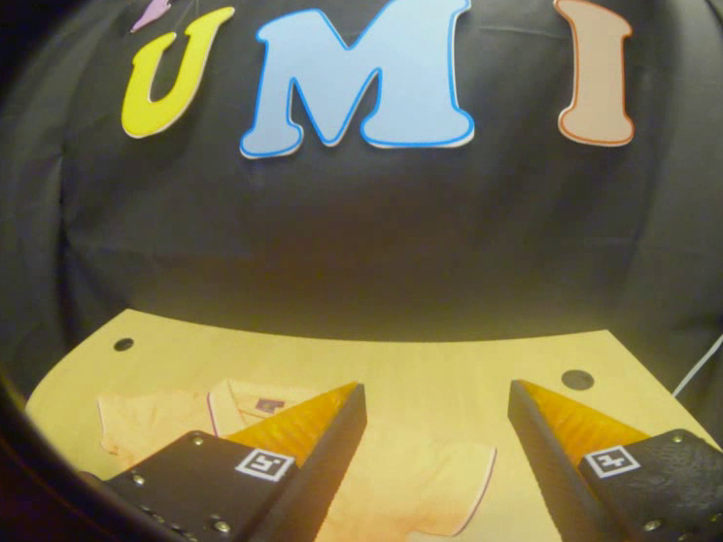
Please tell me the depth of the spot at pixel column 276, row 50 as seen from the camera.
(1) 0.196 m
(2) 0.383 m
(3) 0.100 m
(2) 0.383 m
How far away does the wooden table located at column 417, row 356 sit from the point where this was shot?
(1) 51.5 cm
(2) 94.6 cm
(1) 51.5 cm
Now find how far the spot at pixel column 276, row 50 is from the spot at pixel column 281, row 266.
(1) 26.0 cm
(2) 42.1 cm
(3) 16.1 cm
(2) 42.1 cm
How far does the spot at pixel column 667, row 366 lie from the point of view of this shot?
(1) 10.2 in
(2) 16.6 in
(2) 16.6 in
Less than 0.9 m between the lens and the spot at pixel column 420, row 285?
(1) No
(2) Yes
(2) Yes
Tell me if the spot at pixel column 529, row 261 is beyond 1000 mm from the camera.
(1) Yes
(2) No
(2) No
